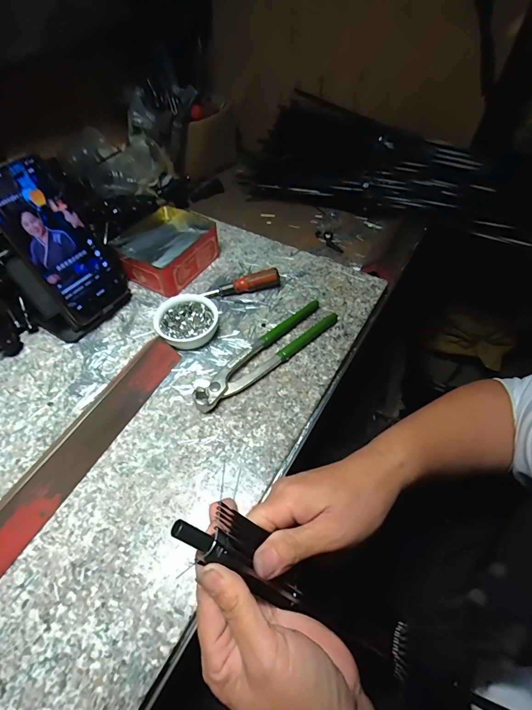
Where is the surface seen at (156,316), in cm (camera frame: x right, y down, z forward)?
(-12.9, -4.5, 41.1)

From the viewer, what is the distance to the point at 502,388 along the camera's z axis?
0.35m

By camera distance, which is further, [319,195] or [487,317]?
[487,317]

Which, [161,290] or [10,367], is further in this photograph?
[161,290]

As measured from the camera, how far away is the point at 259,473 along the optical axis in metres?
0.32

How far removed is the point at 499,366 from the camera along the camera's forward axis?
1.18 metres

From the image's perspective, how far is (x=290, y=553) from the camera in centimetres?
22.1

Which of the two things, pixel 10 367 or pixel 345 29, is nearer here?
pixel 10 367

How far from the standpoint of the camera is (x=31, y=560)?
0.28 metres

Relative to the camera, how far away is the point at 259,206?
66.2cm

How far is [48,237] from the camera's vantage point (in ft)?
1.21

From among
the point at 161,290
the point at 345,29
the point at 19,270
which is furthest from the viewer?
the point at 345,29

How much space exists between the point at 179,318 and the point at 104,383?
0.366 ft

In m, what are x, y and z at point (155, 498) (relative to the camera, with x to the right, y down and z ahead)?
(-0.097, 0.127, 0.307)

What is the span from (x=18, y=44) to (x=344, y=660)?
0.85 meters

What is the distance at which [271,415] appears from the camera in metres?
0.36

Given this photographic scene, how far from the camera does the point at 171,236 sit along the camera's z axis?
505 mm

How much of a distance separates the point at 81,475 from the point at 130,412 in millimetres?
70

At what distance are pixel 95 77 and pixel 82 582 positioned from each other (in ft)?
2.40

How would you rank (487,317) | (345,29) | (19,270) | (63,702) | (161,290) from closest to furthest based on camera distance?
1. (63,702)
2. (19,270)
3. (161,290)
4. (345,29)
5. (487,317)

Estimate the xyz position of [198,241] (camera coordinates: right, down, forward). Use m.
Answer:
(-0.093, -0.156, 0.477)

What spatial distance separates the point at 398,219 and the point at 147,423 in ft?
1.74

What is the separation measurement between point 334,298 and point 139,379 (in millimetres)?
264
